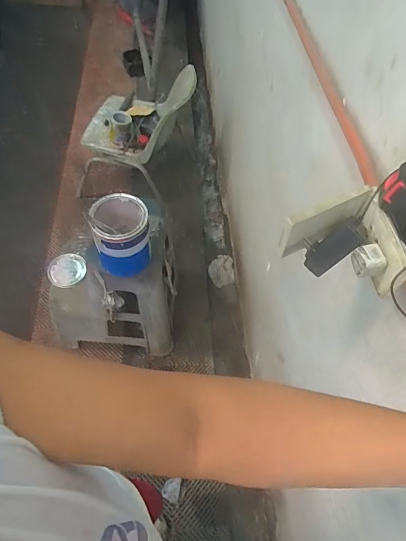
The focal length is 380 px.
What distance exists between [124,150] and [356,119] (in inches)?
54.65

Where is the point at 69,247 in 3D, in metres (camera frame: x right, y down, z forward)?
(-0.557, -0.095, 1.566)

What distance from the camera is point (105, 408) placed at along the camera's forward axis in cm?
28.8

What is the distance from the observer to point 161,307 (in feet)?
4.598

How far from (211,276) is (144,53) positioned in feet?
5.287

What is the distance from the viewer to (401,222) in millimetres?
466

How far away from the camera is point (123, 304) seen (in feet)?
4.447

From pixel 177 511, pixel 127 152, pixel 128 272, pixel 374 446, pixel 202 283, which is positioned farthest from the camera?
pixel 202 283

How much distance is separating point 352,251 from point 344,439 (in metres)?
0.272

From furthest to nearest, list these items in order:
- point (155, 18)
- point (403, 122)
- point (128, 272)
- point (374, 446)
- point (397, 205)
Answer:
point (155, 18) > point (128, 272) > point (403, 122) > point (397, 205) > point (374, 446)

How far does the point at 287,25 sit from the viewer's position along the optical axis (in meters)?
1.060

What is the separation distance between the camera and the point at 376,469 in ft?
0.978

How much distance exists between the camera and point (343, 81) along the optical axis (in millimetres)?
711

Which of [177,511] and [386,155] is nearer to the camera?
[386,155]

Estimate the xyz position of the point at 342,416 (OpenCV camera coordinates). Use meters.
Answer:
(0.116, 0.121, 0.313)

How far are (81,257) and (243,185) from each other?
916 millimetres

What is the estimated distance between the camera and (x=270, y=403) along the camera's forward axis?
1.063 ft

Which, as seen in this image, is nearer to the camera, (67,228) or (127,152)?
(127,152)

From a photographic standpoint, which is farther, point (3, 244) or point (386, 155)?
point (3, 244)

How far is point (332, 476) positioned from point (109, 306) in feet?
3.672

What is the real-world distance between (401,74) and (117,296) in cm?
104.9

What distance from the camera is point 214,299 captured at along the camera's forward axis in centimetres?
203.8

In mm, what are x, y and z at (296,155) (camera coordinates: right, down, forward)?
(395, -487, 1598)
